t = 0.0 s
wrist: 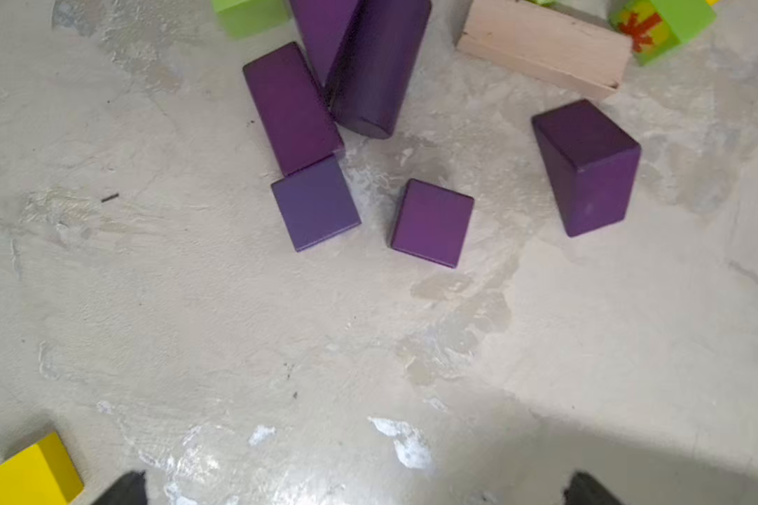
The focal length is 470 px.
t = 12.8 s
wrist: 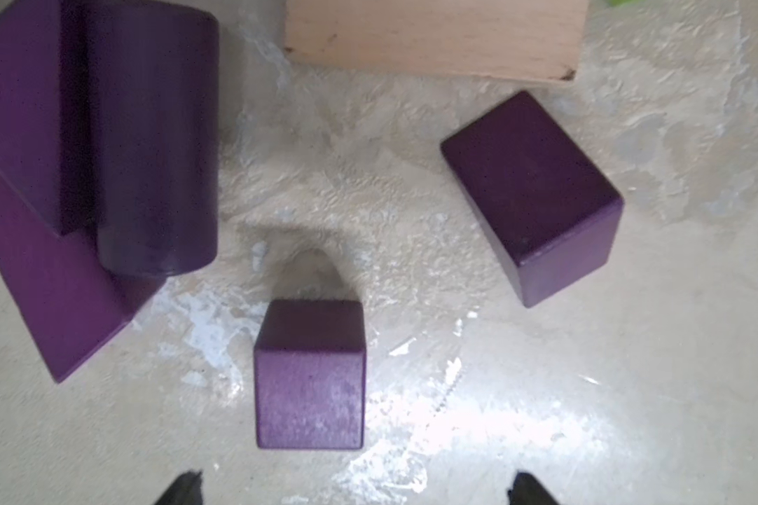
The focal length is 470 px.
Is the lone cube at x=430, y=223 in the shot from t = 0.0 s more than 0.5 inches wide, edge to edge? Yes
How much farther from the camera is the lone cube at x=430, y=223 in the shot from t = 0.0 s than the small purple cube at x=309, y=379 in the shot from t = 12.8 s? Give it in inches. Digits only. 3.0
